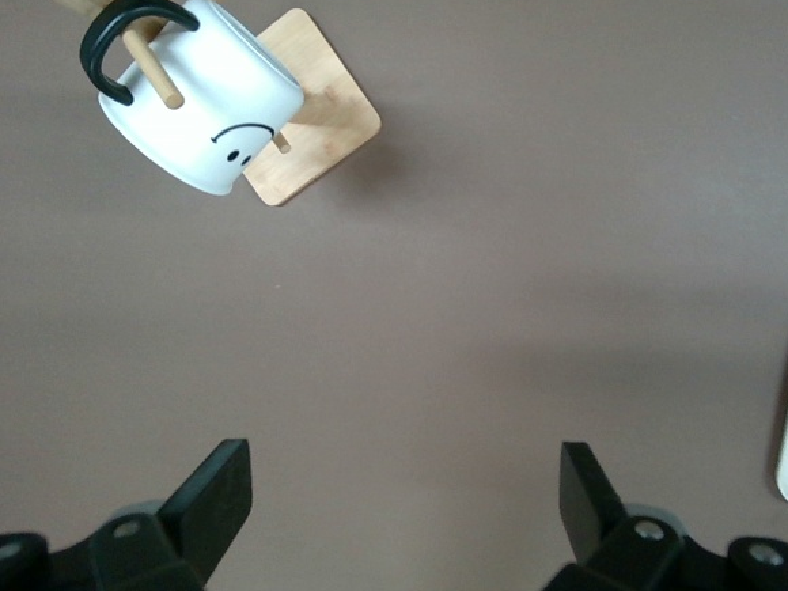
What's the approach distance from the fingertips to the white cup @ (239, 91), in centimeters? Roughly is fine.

I'd say 16cm.

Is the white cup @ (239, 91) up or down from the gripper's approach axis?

You'd move up.

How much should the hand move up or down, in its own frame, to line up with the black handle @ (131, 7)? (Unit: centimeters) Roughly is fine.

Shift 19cm up.

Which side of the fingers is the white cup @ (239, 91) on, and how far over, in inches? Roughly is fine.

It comes to 4in to the left.

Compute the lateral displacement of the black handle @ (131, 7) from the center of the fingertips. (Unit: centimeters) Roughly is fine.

Should be 15cm to the left.

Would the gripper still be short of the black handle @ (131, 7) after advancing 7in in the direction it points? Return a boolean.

False

